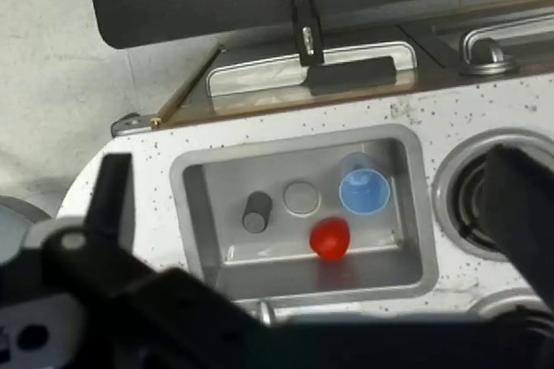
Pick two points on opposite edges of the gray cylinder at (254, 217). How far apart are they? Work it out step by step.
Physical size ≈ 5.1 cm
Edge pixels: (251, 233), (262, 191)
Size in pixels = sqrt((262 - 251)^2 + (233 - 191)^2) = 43 px
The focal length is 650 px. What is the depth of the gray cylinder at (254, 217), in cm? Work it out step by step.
Depth = focal length * physical size / size in pixels = 650 * 5.1 / 43 = 77.1 cm
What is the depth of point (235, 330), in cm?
8.5
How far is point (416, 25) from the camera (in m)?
0.857
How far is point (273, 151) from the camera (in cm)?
65.8
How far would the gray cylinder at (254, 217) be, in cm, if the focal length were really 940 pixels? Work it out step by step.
Depth = focal length * physical size / size in pixels = 940 * 5.1 / 43 = 111.5 cm
